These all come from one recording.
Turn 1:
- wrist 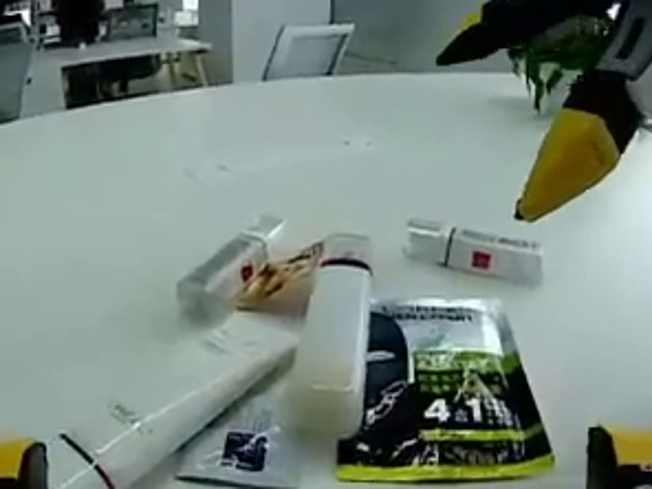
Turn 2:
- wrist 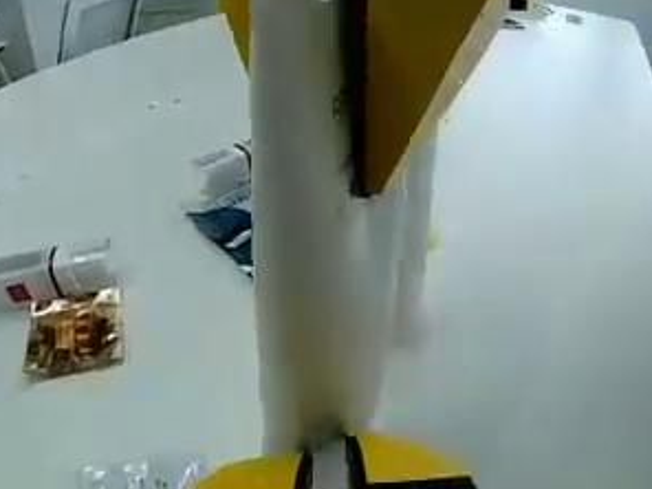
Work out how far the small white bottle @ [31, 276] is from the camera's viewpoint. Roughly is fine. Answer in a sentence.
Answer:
I'd estimate 0.26 metres.
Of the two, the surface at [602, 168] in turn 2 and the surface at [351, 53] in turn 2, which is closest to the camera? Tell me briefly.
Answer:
The surface at [351, 53] in turn 2, I think.
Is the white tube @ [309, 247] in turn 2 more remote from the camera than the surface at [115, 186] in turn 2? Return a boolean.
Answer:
False
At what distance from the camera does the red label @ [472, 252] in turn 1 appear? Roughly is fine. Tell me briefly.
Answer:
Around 0.38 metres.
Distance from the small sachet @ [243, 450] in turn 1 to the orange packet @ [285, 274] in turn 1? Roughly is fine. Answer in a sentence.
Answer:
They're about 0.15 metres apart.
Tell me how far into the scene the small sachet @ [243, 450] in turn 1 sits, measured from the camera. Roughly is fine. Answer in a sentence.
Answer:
It's roughly 0.23 metres from the lens.
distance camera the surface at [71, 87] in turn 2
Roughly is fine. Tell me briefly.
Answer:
About 0.71 metres from the camera.
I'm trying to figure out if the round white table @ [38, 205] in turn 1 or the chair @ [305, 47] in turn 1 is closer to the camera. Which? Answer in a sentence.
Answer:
The round white table is nearer.
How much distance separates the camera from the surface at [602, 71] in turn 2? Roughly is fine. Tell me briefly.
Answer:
Looks like 0.69 metres.
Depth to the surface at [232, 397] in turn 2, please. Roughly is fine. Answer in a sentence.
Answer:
It's about 0.22 metres away.
